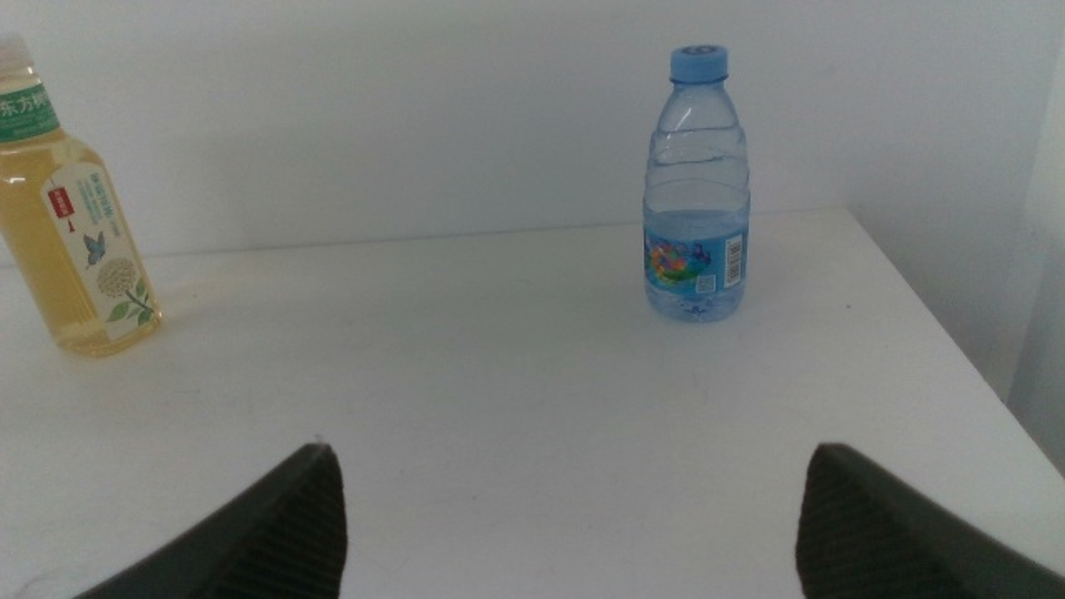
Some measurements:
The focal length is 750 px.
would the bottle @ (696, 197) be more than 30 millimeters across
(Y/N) Y
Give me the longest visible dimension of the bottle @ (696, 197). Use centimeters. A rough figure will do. 17 centimeters
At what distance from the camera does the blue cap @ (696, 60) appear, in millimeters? 427 millimeters
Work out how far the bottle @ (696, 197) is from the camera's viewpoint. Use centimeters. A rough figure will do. 45 centimeters
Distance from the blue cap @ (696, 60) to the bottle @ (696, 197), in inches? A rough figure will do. 3 inches
